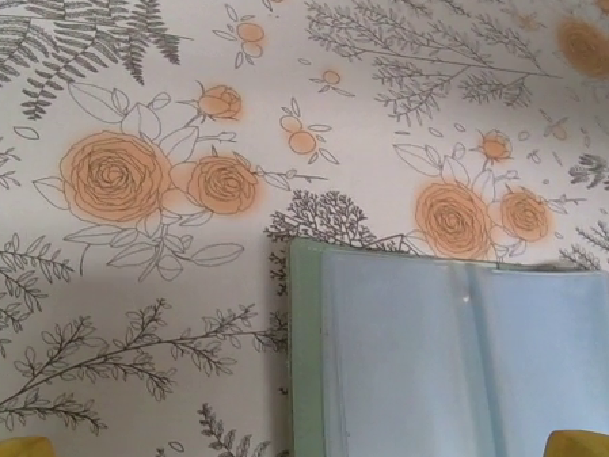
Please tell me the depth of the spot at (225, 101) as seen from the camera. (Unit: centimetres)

23.2 cm

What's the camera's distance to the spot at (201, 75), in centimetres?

23.3 cm

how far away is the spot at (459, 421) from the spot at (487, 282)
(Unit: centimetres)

6.2 cm

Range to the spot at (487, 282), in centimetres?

23.2 cm

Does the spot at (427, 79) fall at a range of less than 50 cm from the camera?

yes

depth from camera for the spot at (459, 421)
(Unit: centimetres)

20.3 cm

